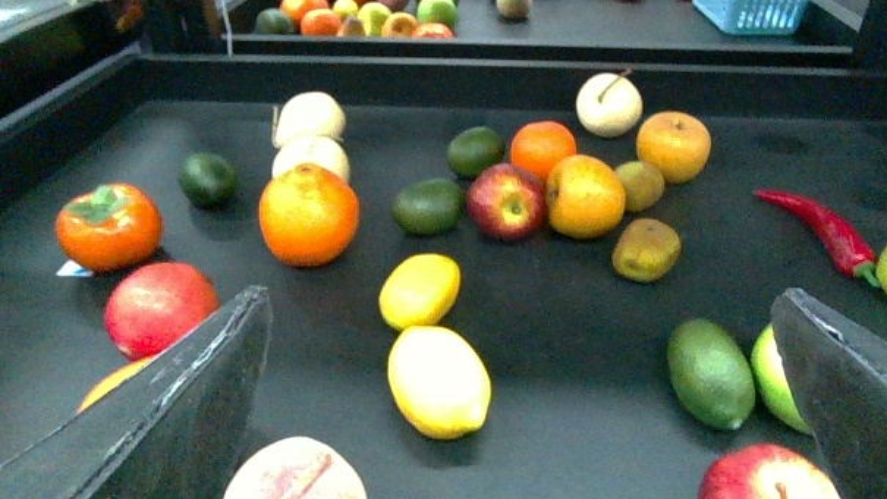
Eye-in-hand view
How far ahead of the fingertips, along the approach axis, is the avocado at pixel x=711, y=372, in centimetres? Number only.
23
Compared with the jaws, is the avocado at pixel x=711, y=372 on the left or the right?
right
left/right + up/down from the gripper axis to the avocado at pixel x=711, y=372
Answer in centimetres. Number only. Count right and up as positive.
18, -28
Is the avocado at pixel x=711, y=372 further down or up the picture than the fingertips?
down
